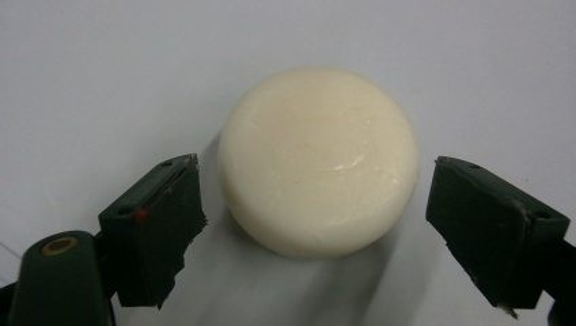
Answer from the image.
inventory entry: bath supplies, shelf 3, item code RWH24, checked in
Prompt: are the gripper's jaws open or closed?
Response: open

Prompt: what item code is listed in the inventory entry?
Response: the item code listed is RWH24.

Prompt: how far between the point at x=29, y=63 and the point at x=246, y=239
Measure in m.
Response: 0.129

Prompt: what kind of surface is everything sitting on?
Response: a plain white surface

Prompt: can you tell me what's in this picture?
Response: a round, cream-colored object that looks like a bar of soap sits between two dark gripper jaws on a plain white background.

